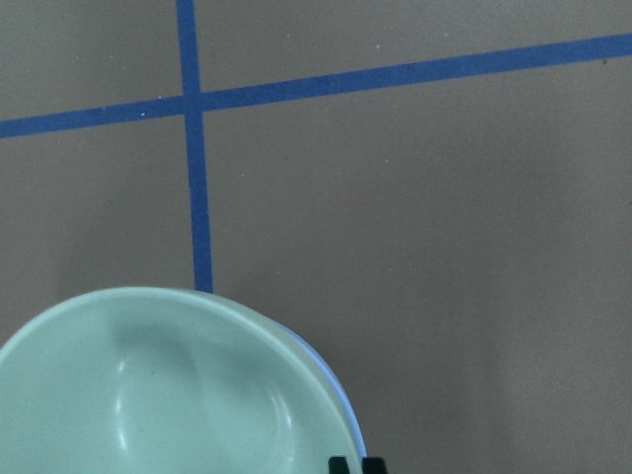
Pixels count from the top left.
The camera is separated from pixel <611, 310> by 8.1 in.
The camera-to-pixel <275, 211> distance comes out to 9.2 in.
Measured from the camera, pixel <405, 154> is 8.8 in away.
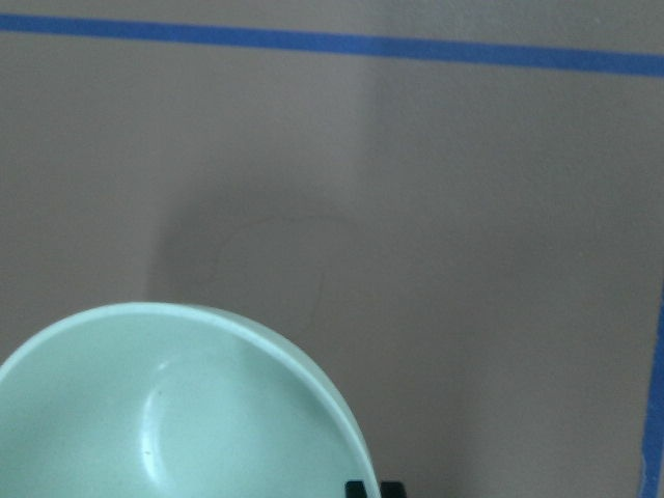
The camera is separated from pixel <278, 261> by 10.2 in.
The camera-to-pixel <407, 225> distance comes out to 9.7 in.
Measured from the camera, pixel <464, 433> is 9.6 in away.
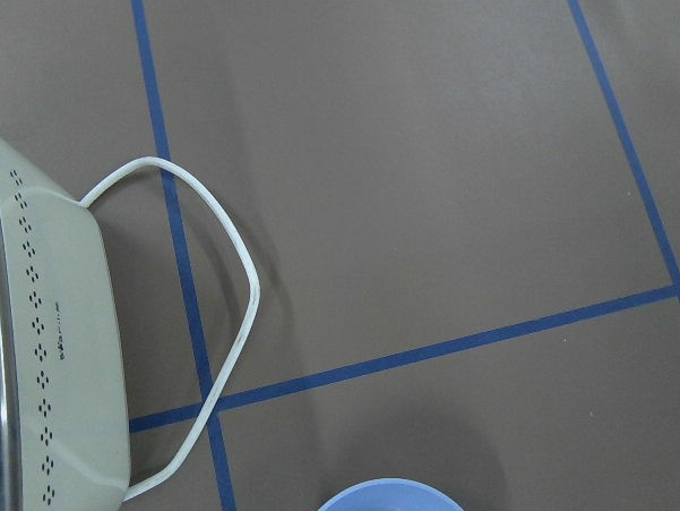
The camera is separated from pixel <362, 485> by 13.7 in.
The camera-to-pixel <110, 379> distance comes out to 13.8 in.
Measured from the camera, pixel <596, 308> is 17.2 in away.
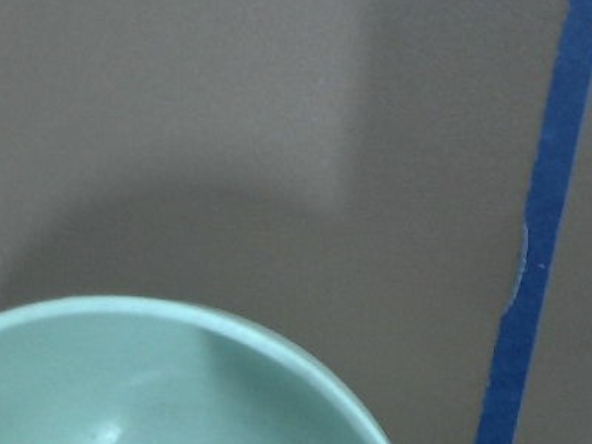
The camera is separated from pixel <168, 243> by 7.5 in.
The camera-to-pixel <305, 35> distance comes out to 7.1 in.
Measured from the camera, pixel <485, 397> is 7.1 in away.
